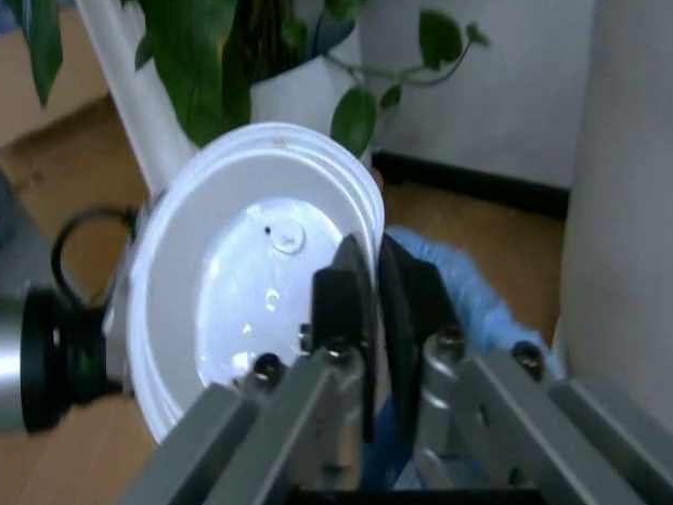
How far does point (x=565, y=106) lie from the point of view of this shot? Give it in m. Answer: 0.746 m
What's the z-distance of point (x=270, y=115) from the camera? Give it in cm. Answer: 58.2 cm
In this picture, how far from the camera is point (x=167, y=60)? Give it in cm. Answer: 47.7 cm
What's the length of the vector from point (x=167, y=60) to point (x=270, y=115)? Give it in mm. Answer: 165 mm
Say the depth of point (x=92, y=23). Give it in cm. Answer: 78.3 cm
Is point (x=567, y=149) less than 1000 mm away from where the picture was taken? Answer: yep
